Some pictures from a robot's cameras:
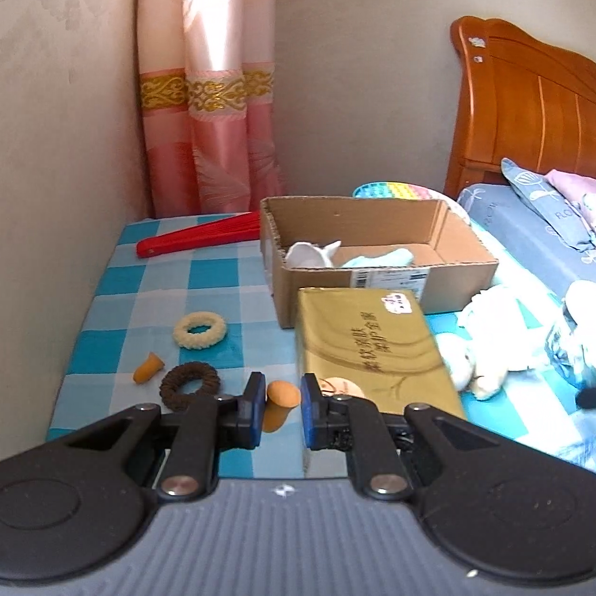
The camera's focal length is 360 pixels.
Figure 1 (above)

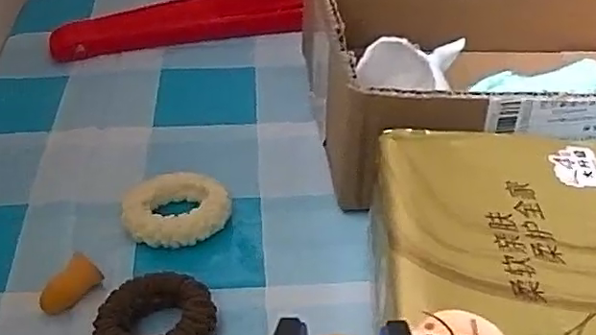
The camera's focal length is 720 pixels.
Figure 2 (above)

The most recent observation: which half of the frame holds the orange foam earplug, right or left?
Left.
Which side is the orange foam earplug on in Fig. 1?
Left.
